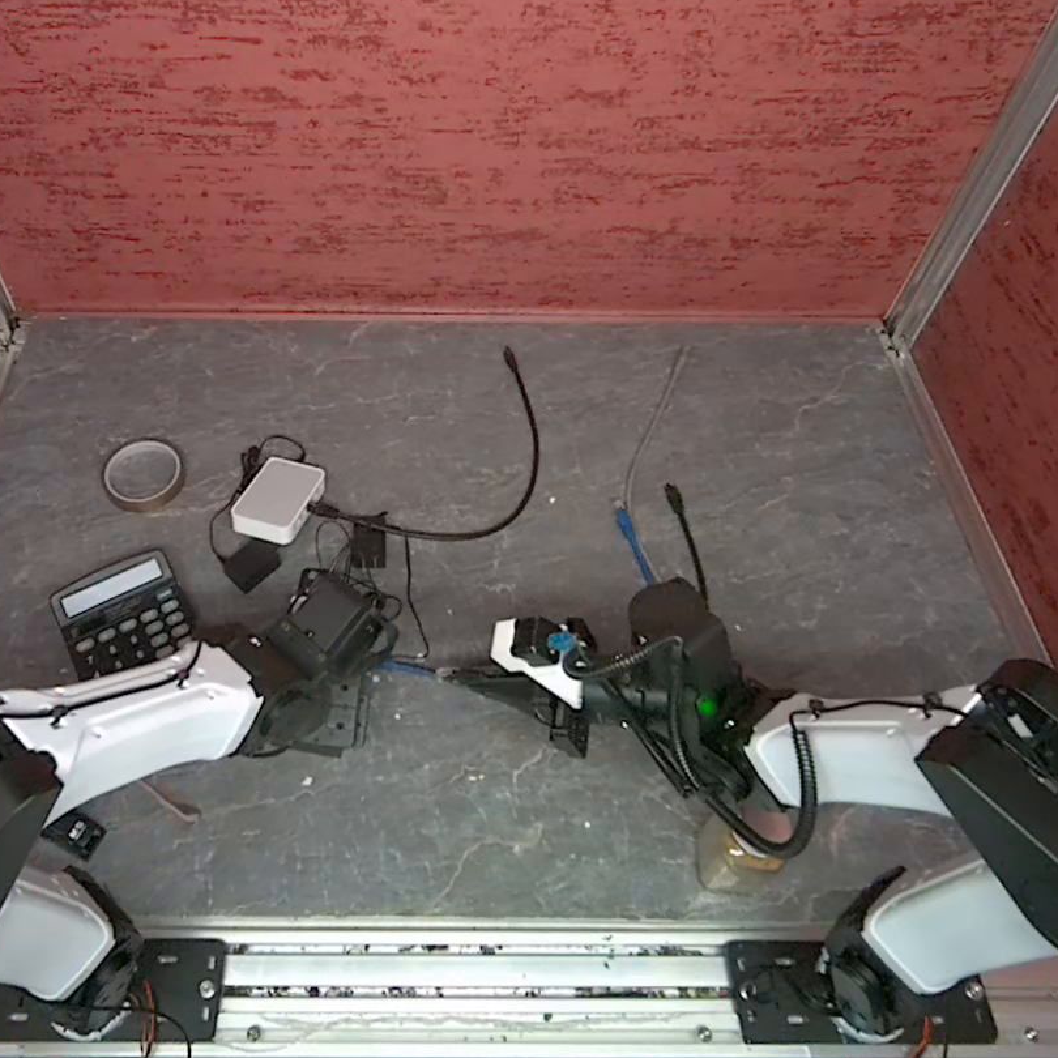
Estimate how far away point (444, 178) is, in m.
1.105
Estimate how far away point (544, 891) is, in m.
0.806
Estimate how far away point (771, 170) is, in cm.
109.5
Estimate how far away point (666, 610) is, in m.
0.713
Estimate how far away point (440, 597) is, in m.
0.982
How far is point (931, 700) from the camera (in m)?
0.535
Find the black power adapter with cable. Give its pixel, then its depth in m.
(250, 567), 0.990 m
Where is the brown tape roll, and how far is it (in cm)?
(141, 473), 108.4 cm
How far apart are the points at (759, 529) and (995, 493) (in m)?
0.304
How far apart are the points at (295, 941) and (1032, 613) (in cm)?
84.3
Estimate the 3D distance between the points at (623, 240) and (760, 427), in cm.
28.3
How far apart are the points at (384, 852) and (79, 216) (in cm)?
79.8
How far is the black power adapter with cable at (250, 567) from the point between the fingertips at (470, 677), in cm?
28.0
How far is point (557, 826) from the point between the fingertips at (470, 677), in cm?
15.4
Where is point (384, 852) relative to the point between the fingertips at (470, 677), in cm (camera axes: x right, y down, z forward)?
-7.6, 14.9, -1.1
